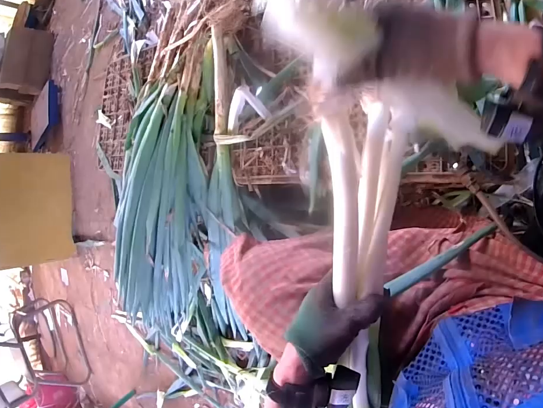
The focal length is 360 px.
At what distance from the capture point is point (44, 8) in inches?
81.19

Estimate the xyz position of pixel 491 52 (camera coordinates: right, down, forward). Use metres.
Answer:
(0.146, -0.108, 0.197)

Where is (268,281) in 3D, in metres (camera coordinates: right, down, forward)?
(-0.005, 0.107, 0.490)

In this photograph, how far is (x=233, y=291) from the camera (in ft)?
1.668

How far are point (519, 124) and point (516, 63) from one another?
0.191 ft

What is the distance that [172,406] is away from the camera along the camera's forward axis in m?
1.398

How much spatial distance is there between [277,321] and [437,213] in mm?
439

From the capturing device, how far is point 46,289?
2.084m

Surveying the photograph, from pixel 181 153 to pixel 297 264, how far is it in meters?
0.438

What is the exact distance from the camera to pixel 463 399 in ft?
0.681

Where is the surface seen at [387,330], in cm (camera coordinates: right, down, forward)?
(15.6, 17.6, 45.4)

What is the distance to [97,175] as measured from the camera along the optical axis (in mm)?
1602

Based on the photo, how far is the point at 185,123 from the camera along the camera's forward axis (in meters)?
0.815

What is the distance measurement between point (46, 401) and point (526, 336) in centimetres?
290.9

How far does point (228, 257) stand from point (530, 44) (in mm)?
497

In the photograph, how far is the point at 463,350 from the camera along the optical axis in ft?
0.985

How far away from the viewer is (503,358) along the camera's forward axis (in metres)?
0.223
